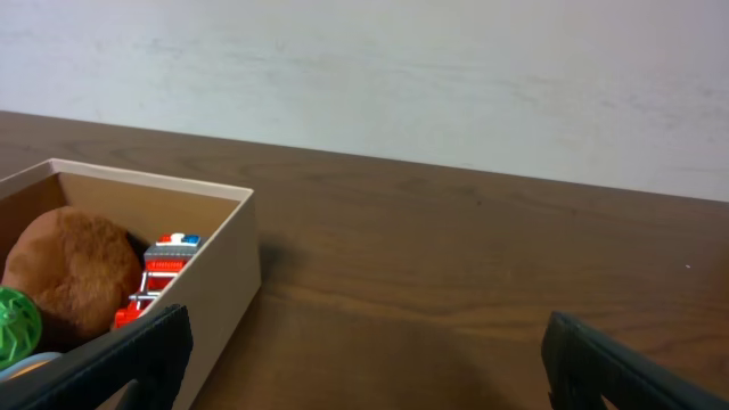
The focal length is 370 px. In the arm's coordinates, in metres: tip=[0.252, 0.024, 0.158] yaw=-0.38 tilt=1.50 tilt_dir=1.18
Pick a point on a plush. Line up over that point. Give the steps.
Plush: at (71, 273)
Where the gripper would land: below the picture
Offset right in the picture: about -0.191 m
Offset up in the picture: about 0.125 m
Picture right, in the arm's axes = (cos(yaw), sin(yaw)) = (cos(-0.38), sin(-0.38)) = (0.929, -0.371)
Picture up, in the arm's axes = (-sin(yaw), cos(yaw)) = (0.371, 0.929)
Move = offset right * picture right + offset up * picture up = -0.191 * (0.929, -0.371) + 0.125 * (0.371, 0.929) = (-0.131, 0.187) m
Target = tip + move = (0.252, 0.024) + (-0.131, 0.187) = (0.121, 0.211) m
Length of the move = sqrt((-0.131)^2 + 0.187^2) = 0.228 m
Lined up to begin with (within 0.02 m)? 0.228 >= 0.02, so no
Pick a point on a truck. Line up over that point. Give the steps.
Truck: at (162, 273)
Where the gripper would land: below the picture
Offset right in the picture: about -0.134 m
Offset up in the picture: about 0.132 m
Picture right, in the arm's axes = (cos(yaw), sin(yaw)) = (cos(-0.38), sin(-0.38)) = (0.929, -0.371)
Picture up, in the arm's axes = (-sin(yaw), cos(yaw)) = (0.371, 0.929)
Move = offset right * picture right + offset up * picture up = -0.134 * (0.929, -0.371) + 0.132 * (0.371, 0.929) = (-0.076, 0.172) m
Target = tip + move = (0.252, 0.024) + (-0.076, 0.172) = (0.176, 0.196) m
Length of the move = sqrt((-0.076)^2 + 0.172^2) = 0.188 m
Lined up to begin with (within 0.02 m)? 0.188 >= 0.02, so no
